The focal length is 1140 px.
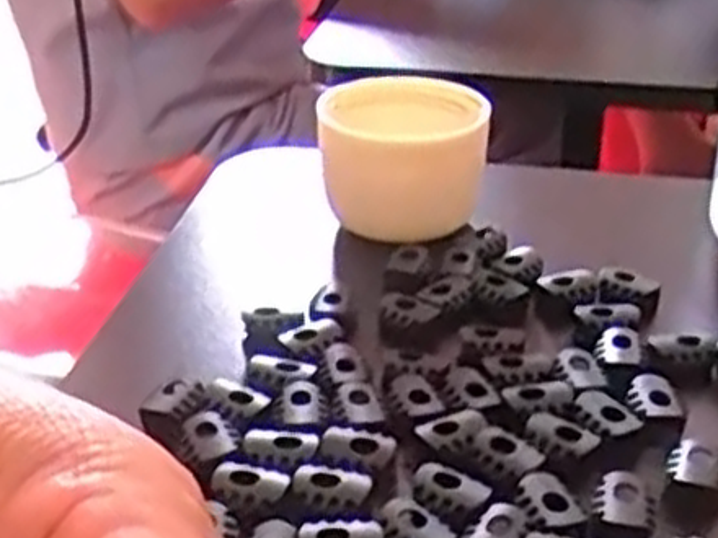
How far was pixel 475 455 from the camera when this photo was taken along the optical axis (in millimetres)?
322

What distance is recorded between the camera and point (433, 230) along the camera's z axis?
1.433 ft

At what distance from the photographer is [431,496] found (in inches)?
12.07

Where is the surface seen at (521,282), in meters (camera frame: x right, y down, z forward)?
(0.058, 0.005, 0.411)

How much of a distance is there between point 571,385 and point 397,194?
123 mm

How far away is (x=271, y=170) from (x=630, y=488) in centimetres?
25.5

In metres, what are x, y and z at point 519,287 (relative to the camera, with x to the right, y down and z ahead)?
(0.057, 0.007, 0.409)

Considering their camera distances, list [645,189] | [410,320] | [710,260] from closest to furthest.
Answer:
[410,320], [710,260], [645,189]

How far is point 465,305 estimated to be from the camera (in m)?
0.400

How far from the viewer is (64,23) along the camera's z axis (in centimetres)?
93.5

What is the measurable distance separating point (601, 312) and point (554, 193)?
5.43 inches

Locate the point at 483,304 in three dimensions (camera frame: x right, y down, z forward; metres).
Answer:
(0.044, 0.012, 0.403)

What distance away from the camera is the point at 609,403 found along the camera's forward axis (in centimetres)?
34.2

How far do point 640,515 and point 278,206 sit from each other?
25.9cm

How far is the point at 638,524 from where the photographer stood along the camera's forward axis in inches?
11.61

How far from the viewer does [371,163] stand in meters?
0.446

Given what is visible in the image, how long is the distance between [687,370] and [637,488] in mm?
79

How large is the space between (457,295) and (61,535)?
0.280 m

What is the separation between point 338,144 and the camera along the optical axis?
1.492ft

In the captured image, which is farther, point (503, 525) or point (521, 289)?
point (521, 289)

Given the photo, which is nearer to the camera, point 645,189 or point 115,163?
point 645,189

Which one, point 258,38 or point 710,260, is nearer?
point 710,260

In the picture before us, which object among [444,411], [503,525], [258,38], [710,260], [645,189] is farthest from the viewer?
[258,38]
